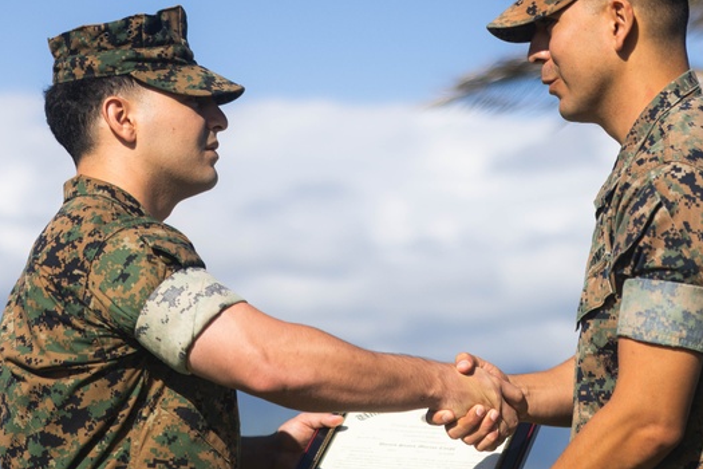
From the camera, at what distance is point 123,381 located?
3130mm

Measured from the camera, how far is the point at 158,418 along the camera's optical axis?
10.3 ft

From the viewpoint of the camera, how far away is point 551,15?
3230 mm

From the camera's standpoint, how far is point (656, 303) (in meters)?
2.76

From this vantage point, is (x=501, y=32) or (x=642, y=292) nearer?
(x=642, y=292)

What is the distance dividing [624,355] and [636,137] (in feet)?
1.88

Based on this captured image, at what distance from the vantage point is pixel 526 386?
389 centimetres

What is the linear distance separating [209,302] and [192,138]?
667 millimetres

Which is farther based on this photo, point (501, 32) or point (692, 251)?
point (501, 32)

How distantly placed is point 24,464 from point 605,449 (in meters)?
1.38

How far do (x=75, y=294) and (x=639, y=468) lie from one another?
1.35m

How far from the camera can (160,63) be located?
3.53 meters

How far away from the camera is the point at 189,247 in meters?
3.20

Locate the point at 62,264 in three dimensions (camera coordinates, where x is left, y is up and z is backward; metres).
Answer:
(0.69, -0.07, -3.18)

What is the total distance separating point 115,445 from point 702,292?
4.53 ft

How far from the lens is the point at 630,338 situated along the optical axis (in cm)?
279

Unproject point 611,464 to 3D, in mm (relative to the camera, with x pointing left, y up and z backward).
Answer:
(-553, -489, -2821)

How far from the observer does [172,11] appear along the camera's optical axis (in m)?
3.63

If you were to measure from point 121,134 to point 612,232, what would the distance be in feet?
4.27

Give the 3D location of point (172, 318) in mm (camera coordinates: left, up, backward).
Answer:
(403, -188, -3004)
